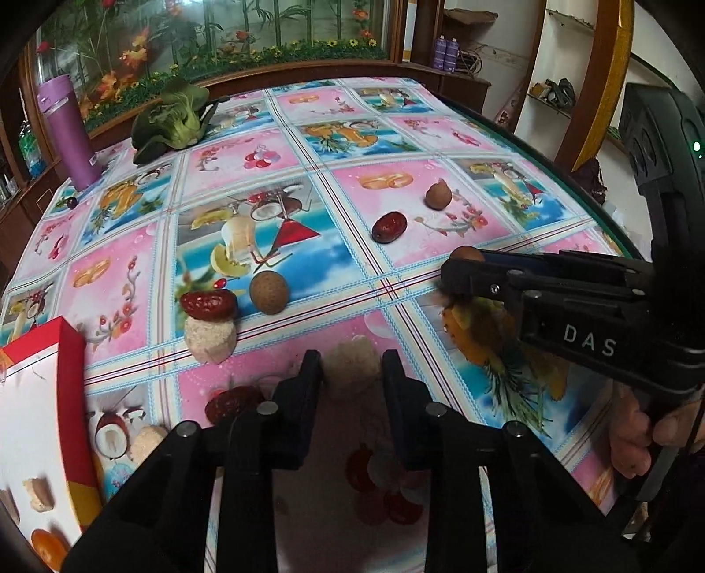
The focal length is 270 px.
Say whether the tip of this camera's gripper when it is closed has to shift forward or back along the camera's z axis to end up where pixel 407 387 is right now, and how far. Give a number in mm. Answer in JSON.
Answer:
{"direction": "back", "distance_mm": 40}

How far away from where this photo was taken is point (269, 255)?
17.5 centimetres

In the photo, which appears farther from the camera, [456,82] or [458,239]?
[456,82]

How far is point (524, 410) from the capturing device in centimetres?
11.7

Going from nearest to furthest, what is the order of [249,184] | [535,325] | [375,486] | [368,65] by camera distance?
[535,325] < [375,486] < [249,184] < [368,65]

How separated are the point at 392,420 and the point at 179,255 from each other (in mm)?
182

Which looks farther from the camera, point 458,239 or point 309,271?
point 458,239

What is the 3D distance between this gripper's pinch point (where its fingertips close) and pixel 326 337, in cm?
2.0

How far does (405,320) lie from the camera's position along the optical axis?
0.151 m

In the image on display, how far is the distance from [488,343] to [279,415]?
0.408ft

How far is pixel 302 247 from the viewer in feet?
0.592

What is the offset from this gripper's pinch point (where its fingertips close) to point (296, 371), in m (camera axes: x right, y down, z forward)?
(-0.027, 0.006, 0.001)

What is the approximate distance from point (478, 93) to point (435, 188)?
158.9cm

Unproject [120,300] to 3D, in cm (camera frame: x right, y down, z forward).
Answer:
(-17.0, 0.7, 14.8)

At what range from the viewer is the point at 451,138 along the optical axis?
324 millimetres

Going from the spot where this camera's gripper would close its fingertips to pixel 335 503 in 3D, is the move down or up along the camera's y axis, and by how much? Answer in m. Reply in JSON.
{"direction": "down", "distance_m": 0.059}

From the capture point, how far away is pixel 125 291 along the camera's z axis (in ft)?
0.500

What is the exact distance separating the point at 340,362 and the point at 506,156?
0.379 m

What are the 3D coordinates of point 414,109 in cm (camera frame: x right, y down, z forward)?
(11.6, -32.2, 39.4)

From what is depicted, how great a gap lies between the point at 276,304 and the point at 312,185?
0.129 m

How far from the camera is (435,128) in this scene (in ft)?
1.114

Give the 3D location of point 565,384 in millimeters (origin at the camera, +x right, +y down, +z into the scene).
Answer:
(137, 60, 124)

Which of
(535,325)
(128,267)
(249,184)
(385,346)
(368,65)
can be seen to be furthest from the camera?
(368,65)

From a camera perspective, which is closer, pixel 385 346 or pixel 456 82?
pixel 385 346

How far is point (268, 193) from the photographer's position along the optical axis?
21.6 cm

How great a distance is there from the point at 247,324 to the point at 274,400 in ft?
0.233

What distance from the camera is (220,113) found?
0.356 m
